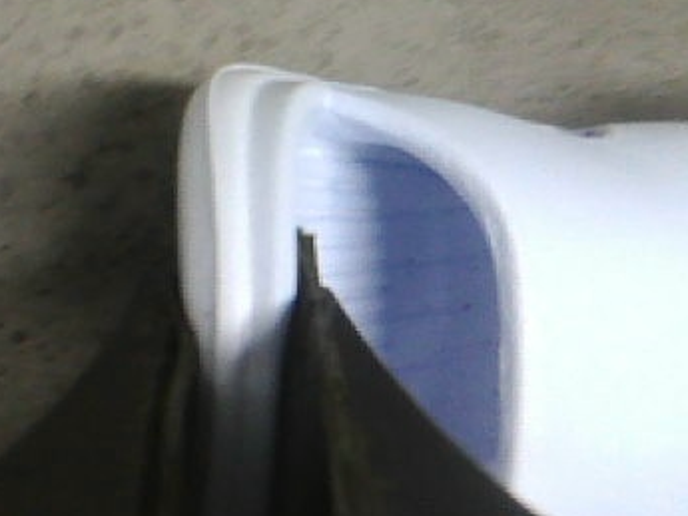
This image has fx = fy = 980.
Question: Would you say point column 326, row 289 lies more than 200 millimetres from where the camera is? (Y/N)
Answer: N

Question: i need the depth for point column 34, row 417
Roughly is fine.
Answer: 15 centimetres

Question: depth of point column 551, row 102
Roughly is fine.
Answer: 27 centimetres

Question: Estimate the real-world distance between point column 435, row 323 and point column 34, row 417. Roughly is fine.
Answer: 7 centimetres

